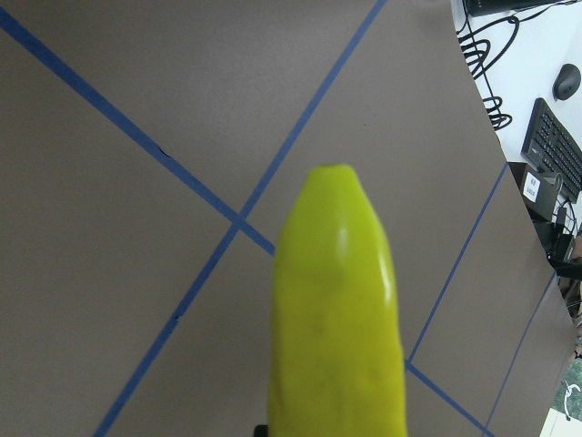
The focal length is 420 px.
Tell me the distance from the viewpoint to the spot at pixel (374, 365). I need it in inches. A rough figure will do.
=> 6
Am I right that the spot at pixel (106, 154) is closer to the camera than the spot at pixel (339, 259), or not? (Y/N)
=> N.
Tell me the depth offset from the spot at pixel (456, 215) to the spot at pixel (554, 276). I need it in inches. A rough figure will do.
=> 13
Guess how far the spot at pixel (132, 101) is from the lens. I need it in inches. A rough figure will do.
=> 13
How far off is the spot at pixel (15, 146) from whoever took this picture? I need it in inches. A rough figure will do.
=> 11
For the log: distance between the spot at pixel (132, 101) and the spot at pixel (15, 146)? I need it in inches. A rough figure will do.
=> 3
distance from the spot at pixel (106, 154) to the spot at pixel (339, 259)? I need it in inches. A rough figure will do.
=> 9
